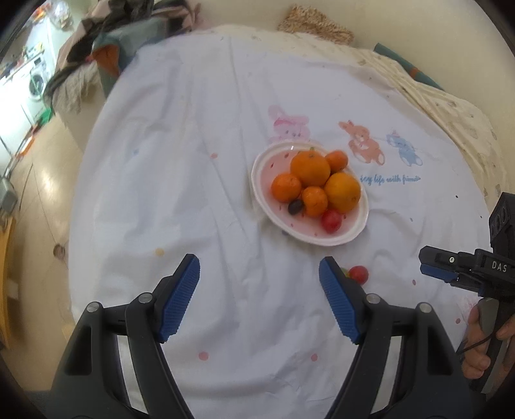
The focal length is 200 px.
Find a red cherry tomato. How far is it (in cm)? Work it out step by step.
Position in the image: (331, 219)
Edge pixels: (323, 212), (339, 228)
Size in the image = √((339 - 323)² + (228 - 212)²) = 23 px
Real size ≈ 3.2 cm
Depth = focal length · real size / size in the image = 200 · 3.2 / 23 = 27.8 cm
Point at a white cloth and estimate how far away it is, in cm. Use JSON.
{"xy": [181, 130], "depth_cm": 31.3}
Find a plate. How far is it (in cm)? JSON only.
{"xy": [272, 162], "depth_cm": 32.2}
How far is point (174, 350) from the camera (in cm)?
15.3
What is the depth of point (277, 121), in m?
0.381
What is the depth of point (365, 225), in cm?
29.1
